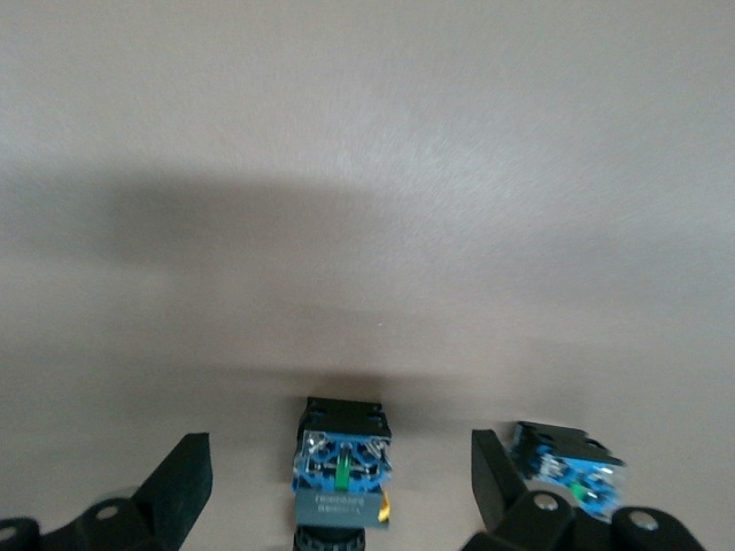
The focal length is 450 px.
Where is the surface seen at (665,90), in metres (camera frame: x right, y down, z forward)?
(0.116, -0.074, 0.173)

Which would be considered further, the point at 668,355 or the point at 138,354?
the point at 668,355

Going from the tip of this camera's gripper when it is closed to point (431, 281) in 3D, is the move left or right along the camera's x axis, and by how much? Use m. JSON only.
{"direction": "right", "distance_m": 0.035}

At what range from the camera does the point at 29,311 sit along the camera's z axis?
0.540 ft

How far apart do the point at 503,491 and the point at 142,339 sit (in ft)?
0.45

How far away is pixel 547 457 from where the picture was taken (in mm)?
172

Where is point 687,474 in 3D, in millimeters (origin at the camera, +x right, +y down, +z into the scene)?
(149, 93, 208)

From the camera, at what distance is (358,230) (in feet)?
0.56

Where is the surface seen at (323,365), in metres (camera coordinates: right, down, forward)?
(-0.019, 0.036, 0.180)

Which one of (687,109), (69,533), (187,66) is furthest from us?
(687,109)

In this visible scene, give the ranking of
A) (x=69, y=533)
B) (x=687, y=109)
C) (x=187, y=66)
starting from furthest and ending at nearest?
(x=687, y=109) → (x=187, y=66) → (x=69, y=533)

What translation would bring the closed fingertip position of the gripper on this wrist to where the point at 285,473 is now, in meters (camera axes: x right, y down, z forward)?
(-0.025, 0.023, 0.023)

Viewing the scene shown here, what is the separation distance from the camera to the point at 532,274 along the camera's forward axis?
18.1 cm

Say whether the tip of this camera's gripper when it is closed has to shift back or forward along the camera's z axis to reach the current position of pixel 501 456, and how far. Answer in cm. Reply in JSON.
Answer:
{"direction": "back", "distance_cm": 3.6}

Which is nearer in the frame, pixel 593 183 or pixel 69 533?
pixel 69 533

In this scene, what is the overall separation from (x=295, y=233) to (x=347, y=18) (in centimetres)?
7.9

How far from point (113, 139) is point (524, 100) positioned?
152 mm

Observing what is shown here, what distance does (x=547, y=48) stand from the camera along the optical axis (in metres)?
0.17

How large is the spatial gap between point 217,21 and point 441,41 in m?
0.08

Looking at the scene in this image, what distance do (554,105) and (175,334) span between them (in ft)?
0.56

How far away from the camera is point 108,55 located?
152 mm

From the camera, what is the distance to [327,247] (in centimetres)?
17.1

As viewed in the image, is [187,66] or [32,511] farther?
[32,511]

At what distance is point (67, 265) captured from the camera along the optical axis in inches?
6.42

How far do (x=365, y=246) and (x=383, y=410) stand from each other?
6.9cm

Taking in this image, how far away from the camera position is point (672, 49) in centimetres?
17.0

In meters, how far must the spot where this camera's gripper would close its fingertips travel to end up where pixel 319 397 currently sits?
0.02
